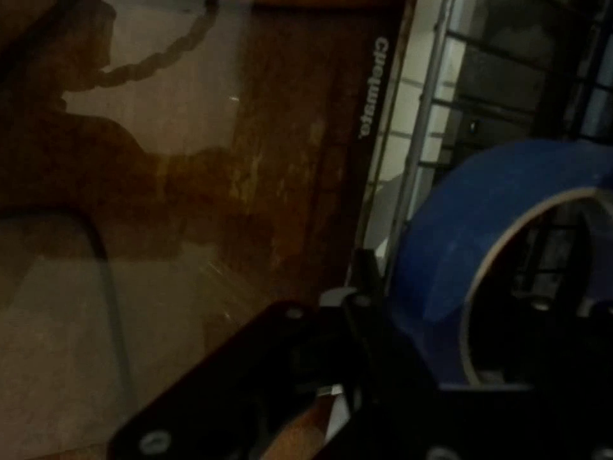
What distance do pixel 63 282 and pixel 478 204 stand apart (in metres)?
0.147

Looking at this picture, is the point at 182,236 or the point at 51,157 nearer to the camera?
the point at 51,157

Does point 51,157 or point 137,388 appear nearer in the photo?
point 51,157

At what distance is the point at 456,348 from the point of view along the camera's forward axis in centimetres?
14.0

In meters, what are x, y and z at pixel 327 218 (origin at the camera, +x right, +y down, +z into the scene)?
(0.010, -0.005, 0.223)

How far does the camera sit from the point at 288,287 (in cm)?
22.4

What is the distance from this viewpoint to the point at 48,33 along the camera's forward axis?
150 mm

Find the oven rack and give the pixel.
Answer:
[428,101]

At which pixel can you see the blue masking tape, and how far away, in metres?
[442, 250], 0.137 metres

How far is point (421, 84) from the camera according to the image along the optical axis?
15.8cm

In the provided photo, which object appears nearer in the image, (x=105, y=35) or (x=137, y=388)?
(x=105, y=35)

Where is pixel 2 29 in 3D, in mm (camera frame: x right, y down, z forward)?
(-91, -60, 144)

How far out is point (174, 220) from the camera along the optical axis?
0.616 feet

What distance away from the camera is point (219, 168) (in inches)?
7.47

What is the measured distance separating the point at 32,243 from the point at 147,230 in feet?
0.125

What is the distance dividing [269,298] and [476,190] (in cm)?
11.6

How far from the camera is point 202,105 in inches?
7.05

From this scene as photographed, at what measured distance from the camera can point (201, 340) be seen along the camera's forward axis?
210 millimetres
